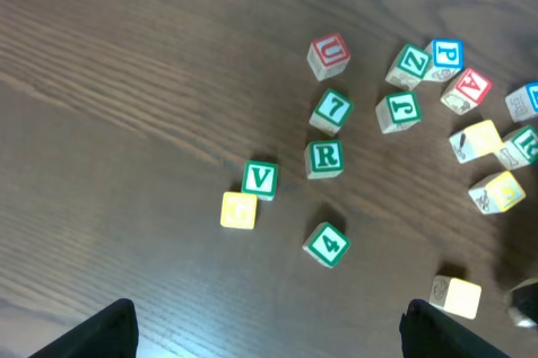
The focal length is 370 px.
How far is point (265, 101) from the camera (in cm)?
37.9
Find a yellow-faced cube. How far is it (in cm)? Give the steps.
Pixel: (237, 202)
Endpoints: (221, 208), (256, 212)
Size in pixels = √((256 - 221)² + (212 - 208)²) = 35 px
Real size ≈ 3.1 cm
Depth = focal length × real size / size in pixels = 370 × 3.1 / 35 = 32.8 cm
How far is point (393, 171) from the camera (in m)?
0.374
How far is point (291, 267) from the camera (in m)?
0.355
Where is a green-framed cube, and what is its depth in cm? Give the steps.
Pixel: (260, 177)
Endpoints: (243, 177), (276, 183)
Size in pixels = √((276 - 243)² + (183 - 177)²) = 34 px
Real size ≈ 3.1 cm
Depth = focal length × real size / size in pixels = 370 × 3.1 / 34 = 33.7 cm
